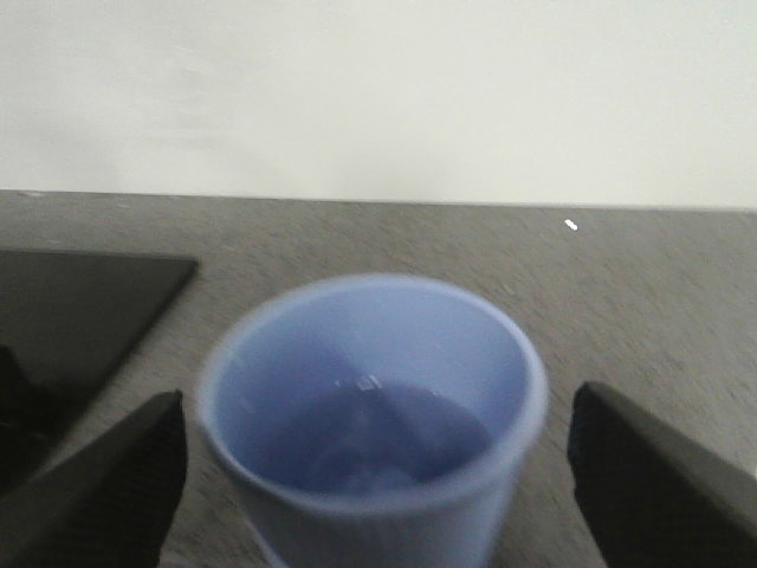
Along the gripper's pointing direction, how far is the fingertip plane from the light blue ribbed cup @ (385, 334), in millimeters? 64 millimeters.
